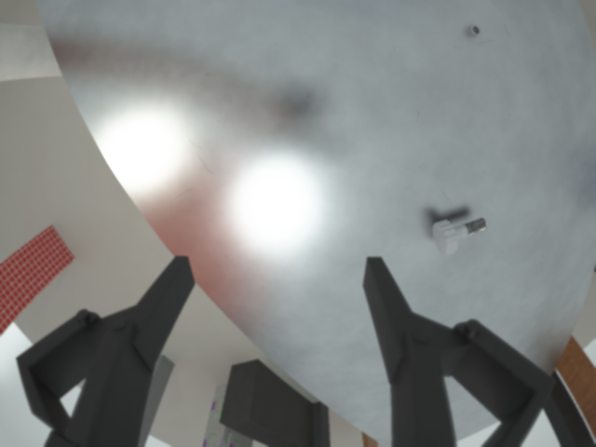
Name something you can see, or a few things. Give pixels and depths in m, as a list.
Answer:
- bolt [450,236]: 0.180 m
- nut [476,29]: 0.129 m

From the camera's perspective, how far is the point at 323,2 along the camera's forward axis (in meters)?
0.133

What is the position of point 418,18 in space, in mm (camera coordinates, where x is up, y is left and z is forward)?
(149, -87, 133)

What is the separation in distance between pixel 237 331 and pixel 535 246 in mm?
1483

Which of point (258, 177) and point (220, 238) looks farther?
point (220, 238)

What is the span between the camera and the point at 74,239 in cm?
117.7

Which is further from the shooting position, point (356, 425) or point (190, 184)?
point (356, 425)

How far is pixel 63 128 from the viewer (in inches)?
35.14

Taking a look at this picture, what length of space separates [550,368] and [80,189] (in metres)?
2.026

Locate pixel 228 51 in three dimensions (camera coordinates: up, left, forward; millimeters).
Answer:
(120, 48, 150)

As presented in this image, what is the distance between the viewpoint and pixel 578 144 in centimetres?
15.8

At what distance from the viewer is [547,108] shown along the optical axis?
5.88 inches

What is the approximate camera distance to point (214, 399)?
1628 mm

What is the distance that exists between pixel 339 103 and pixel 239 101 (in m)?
0.070

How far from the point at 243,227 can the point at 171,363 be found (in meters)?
1.971

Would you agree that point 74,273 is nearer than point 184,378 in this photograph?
Yes

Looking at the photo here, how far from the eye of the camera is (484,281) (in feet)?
0.767

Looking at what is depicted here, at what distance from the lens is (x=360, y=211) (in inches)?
7.92
